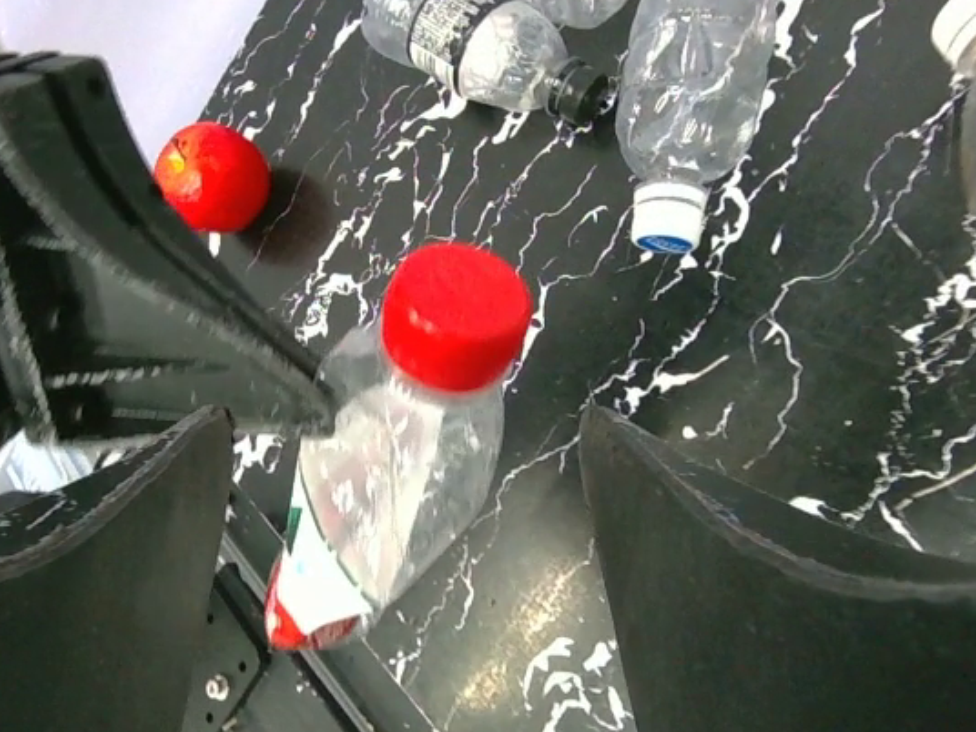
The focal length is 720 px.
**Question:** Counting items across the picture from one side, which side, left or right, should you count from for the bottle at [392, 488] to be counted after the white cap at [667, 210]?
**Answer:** Right.

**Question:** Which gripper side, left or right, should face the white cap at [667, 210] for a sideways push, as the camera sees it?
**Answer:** Right.

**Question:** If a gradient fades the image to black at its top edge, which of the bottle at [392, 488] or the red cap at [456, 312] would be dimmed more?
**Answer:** The red cap.

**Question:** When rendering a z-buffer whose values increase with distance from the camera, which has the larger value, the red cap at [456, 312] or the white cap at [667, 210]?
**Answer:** The white cap.

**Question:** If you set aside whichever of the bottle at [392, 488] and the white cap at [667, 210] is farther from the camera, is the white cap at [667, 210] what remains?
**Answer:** No.

